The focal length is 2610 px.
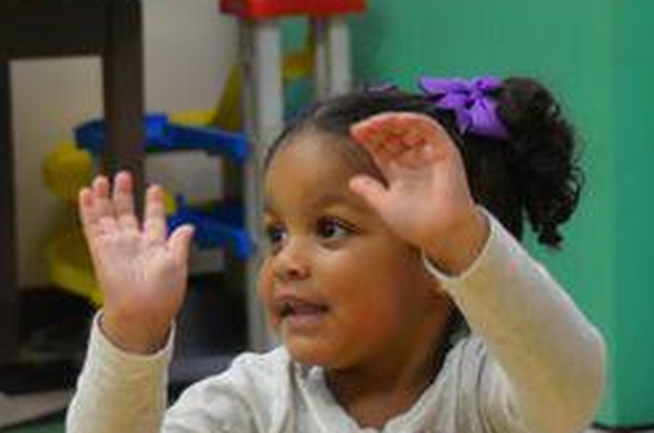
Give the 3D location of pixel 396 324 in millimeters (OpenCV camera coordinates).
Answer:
(47, 73, 1751)

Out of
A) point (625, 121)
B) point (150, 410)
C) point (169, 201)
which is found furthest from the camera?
point (169, 201)

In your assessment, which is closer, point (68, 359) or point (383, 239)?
point (383, 239)

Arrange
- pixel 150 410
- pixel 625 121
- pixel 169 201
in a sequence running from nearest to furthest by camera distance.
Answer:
pixel 150 410, pixel 625 121, pixel 169 201

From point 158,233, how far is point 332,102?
35 centimetres

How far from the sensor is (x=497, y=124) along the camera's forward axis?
182 cm

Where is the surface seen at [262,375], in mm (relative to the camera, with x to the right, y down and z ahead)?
(-43, 108, 1773)

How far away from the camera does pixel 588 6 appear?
3.86 metres

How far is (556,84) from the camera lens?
3.96m

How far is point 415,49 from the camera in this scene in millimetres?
4377

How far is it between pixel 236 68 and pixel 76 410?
329 centimetres

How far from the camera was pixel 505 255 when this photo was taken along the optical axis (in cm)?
152

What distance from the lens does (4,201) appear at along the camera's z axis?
4.65m

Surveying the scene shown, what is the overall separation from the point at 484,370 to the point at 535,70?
2306 millimetres

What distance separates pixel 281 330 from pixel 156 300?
0.88 ft

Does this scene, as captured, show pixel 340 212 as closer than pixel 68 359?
Yes

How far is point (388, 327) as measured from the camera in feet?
5.73

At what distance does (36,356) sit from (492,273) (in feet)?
10.4

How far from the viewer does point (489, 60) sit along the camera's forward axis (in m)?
4.17

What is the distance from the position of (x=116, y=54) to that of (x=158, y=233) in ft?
8.23

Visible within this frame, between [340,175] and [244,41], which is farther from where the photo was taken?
[244,41]

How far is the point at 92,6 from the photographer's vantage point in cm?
396

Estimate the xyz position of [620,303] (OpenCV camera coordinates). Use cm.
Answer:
(44, 13, 388)
